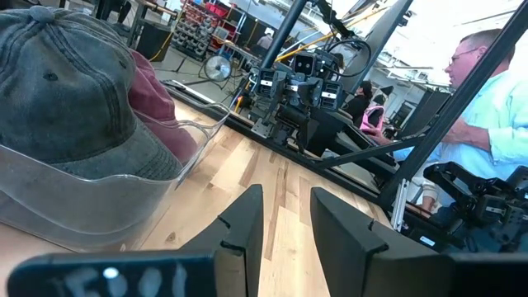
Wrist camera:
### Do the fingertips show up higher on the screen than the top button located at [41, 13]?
No

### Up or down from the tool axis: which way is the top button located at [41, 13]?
Up

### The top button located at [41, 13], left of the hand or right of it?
Left

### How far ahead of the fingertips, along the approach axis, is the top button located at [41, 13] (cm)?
~15.7 centimetres

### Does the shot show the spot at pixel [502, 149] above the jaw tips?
Yes

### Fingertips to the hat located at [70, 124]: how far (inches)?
~8.7 inches

